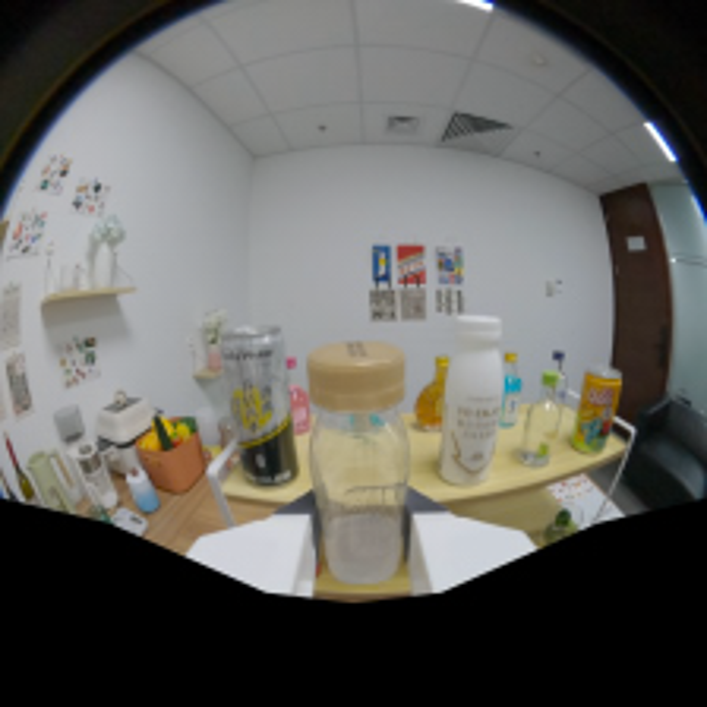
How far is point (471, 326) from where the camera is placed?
195 millimetres

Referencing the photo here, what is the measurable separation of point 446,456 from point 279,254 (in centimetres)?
205.2

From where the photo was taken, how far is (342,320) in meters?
2.040

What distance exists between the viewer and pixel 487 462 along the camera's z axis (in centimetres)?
20.9

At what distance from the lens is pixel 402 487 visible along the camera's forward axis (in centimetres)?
9.7

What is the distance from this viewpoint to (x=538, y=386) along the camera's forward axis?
6.745 feet

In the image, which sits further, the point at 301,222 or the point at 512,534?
the point at 301,222

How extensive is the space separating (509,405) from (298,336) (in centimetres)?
189.3

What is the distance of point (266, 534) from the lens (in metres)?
0.076

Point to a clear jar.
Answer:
(358, 481)

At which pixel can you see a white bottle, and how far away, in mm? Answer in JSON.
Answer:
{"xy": [475, 402], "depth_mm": 198}

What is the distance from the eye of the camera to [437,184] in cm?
179.2

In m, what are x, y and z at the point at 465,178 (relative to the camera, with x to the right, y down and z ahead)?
(0.909, -1.443, 1.761)

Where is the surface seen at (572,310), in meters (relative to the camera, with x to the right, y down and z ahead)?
(2.012, -0.410, 1.903)

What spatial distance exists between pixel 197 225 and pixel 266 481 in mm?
1526

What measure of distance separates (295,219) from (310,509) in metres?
2.163

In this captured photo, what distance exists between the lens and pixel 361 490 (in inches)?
3.56

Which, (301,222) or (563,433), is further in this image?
(301,222)

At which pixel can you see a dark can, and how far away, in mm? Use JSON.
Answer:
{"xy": [260, 405], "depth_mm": 207}

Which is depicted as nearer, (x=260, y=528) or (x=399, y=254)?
(x=260, y=528)
